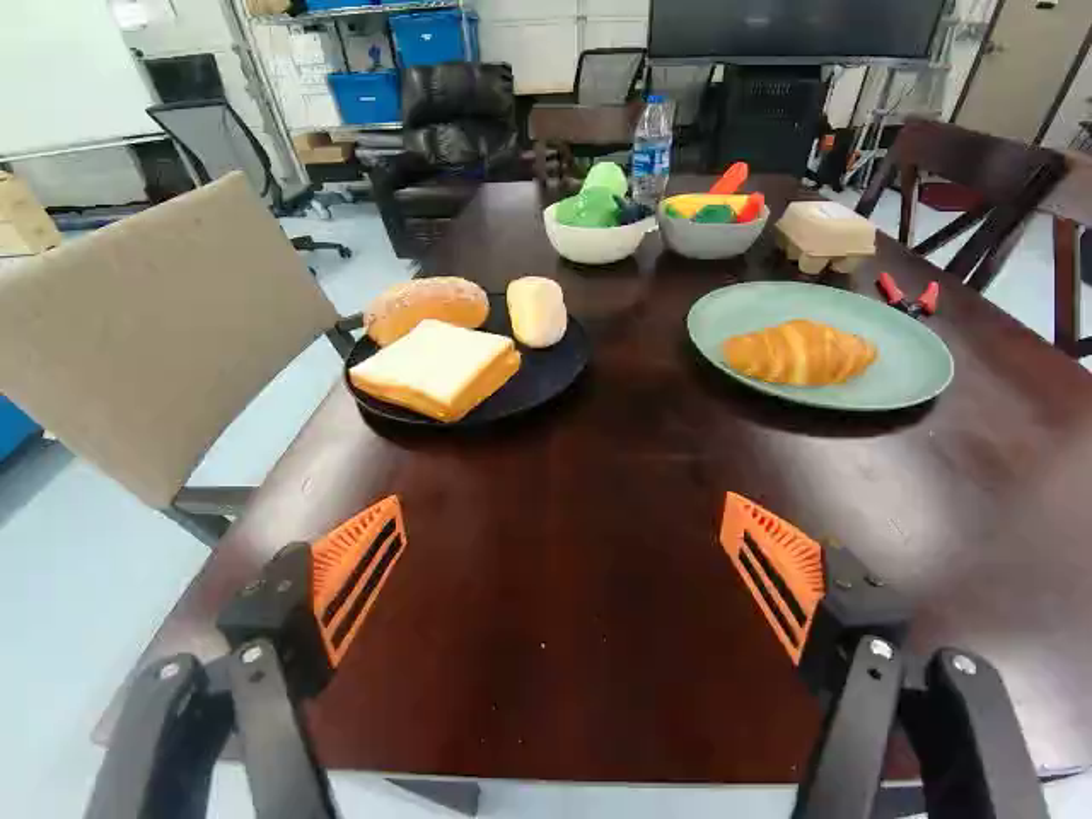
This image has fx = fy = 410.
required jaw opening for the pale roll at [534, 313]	0.062 m
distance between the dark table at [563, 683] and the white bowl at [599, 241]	0.552 m
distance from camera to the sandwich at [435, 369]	0.357 m
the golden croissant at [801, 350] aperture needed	0.064 m
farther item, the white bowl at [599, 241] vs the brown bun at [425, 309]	The white bowl
